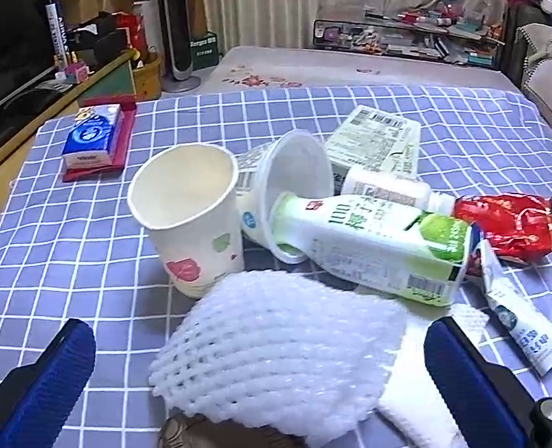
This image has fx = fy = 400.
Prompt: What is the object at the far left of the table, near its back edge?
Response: It is a small blue-and-white box sitting on something flat and red.

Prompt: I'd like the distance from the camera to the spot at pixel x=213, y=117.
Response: 0.435m.

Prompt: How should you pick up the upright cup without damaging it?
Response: Grip it lightly around its sides, because a thin cup can crush easily.

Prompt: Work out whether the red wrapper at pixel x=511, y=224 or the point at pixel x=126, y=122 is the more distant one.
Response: The point at pixel x=126, y=122.

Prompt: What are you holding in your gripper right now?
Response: Nothing, the gripper looks open

